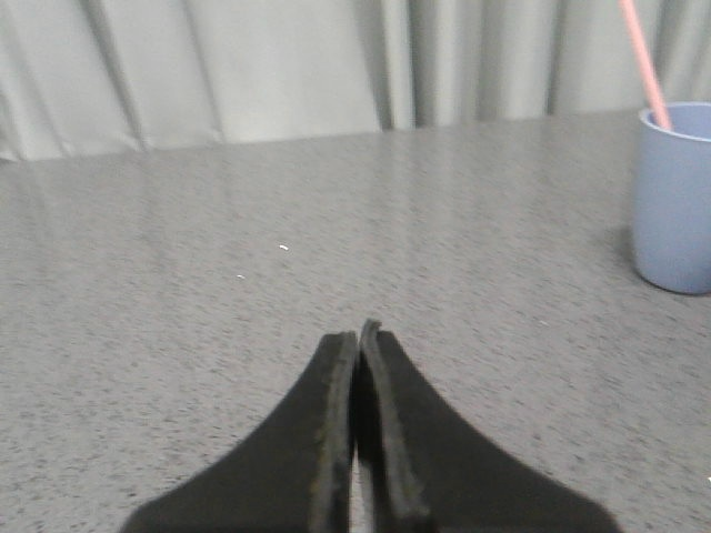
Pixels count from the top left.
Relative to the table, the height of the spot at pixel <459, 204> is 0 mm.
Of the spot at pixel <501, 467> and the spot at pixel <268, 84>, the spot at pixel <268, 84> is lower.
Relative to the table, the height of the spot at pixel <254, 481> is 153 mm.
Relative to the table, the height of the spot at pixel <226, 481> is 153 mm.
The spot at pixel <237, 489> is 154 mm above the table.
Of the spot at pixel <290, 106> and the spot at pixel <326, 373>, the spot at pixel <290, 106> is lower.
